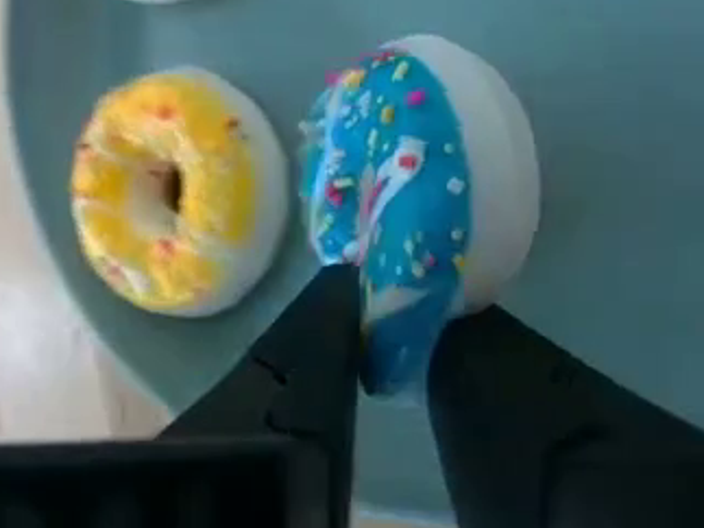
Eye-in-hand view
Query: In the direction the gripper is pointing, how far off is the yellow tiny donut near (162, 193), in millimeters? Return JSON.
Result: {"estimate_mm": 34}
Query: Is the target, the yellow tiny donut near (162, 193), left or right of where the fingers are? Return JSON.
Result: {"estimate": "left"}
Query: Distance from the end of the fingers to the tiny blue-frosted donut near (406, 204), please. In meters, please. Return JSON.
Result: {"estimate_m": 0.029}
